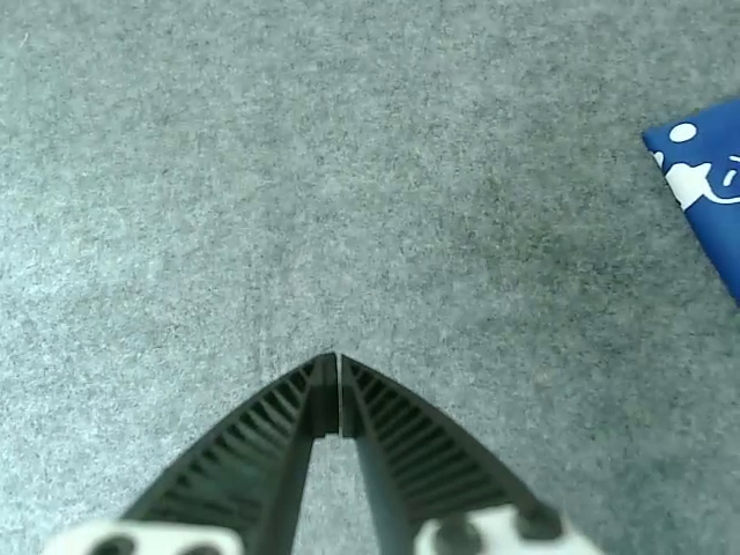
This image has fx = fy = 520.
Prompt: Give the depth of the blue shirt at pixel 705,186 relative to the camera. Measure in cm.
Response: In camera coordinates, the blue shirt at pixel 705,186 has a depth of 27.2 centimetres.

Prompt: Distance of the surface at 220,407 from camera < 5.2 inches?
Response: no

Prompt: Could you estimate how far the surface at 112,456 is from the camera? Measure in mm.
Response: The camera sees the surface at 112,456 at a depth of 314 millimetres.

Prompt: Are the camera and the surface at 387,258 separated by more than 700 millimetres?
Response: no

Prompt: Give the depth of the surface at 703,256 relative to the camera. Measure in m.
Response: The distance from the camera to the surface at 703,256 is 0.279 metres.

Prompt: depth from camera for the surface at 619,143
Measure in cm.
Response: The surface at 619,143 appears at a camera distance of 29.6 centimetres.

